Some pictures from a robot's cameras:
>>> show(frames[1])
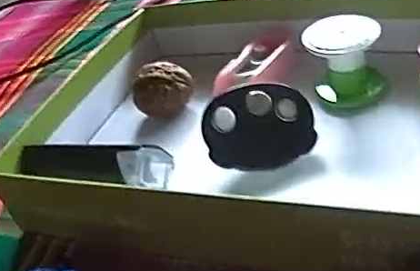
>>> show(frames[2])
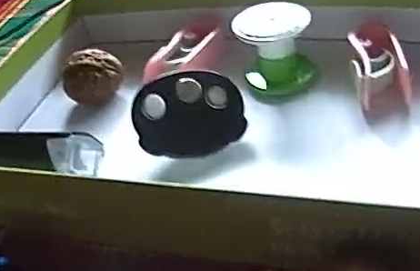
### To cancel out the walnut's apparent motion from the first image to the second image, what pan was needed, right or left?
left

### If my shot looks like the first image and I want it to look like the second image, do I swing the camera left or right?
right

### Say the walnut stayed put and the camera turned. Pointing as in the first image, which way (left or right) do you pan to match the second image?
right

